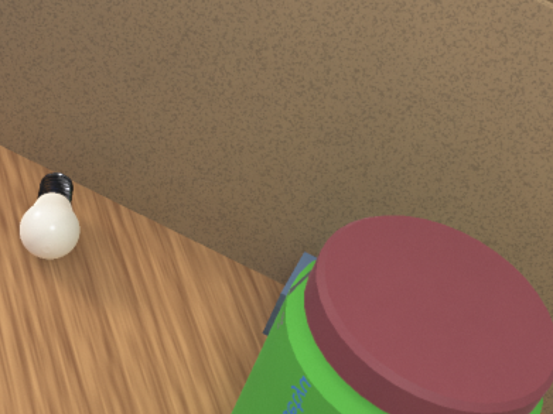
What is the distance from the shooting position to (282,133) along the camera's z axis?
0.440 metres

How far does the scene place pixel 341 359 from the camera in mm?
307

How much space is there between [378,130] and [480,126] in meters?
0.041

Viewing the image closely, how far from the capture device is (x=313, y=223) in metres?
0.459

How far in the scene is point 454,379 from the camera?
0.997ft

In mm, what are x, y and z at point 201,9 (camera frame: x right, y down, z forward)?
(-29, -76, 422)

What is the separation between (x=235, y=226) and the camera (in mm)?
474

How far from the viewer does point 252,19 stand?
417mm

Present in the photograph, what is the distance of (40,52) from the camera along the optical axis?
0.458m

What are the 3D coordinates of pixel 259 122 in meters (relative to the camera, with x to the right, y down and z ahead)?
(-0.007, -0.034, 0.441)

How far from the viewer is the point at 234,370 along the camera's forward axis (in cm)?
43.5
